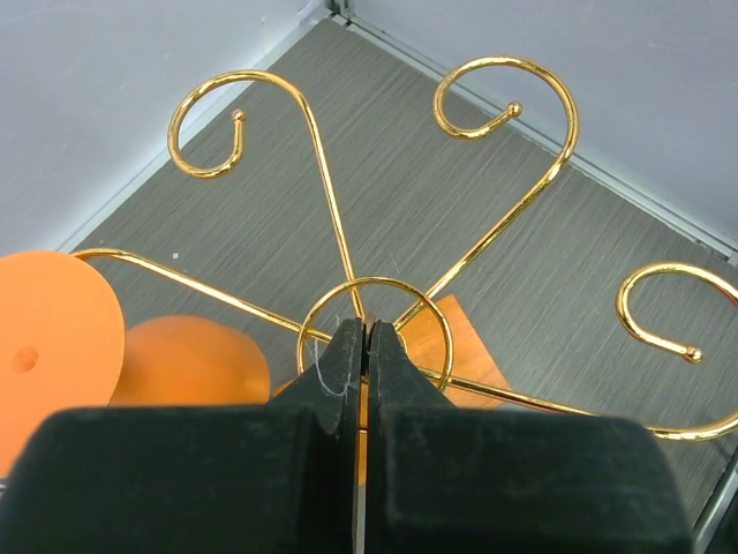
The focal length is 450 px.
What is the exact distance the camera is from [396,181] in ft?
1.817

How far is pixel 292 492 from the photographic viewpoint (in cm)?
3.3

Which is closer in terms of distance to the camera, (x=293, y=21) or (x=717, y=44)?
(x=717, y=44)

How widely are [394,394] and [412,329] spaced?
1.276 ft

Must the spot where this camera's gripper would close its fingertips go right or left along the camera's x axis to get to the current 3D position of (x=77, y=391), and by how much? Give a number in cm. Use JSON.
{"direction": "left", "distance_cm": 9.5}

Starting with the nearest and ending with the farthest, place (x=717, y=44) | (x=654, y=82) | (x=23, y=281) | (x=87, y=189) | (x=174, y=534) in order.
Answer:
(x=174, y=534) → (x=23, y=281) → (x=717, y=44) → (x=654, y=82) → (x=87, y=189)

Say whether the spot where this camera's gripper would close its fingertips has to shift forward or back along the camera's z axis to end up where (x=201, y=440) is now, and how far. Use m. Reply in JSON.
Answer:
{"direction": "back", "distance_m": 0.117}

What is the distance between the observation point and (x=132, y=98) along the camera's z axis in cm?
51.7

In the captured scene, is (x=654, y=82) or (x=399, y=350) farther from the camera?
(x=654, y=82)

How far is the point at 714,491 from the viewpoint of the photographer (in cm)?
43.2

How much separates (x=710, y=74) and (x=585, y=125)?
151mm

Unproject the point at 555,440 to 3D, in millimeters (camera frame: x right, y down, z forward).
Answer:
(14, 12, 33)

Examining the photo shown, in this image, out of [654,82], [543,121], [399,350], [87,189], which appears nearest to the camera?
[399,350]

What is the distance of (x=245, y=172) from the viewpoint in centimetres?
56.7

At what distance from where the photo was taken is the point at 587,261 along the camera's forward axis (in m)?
0.512

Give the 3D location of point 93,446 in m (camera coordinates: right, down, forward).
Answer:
(-0.020, 0.012, 0.032)

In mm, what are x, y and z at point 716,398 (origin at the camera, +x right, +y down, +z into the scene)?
(358, 123, 459)

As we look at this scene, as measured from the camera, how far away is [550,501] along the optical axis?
0.030 metres

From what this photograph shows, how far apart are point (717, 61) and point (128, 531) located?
0.566m

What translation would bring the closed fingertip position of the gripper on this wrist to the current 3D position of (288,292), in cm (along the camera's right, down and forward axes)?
(-8.9, -0.2, 36.3)

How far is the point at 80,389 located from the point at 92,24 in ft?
1.443

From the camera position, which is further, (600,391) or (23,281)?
(600,391)

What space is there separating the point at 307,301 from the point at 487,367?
0.206 meters

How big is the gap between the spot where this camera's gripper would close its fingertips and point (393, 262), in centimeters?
37.4

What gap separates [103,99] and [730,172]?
0.699 meters

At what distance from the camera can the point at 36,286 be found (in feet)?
0.529

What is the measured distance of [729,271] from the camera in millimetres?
508
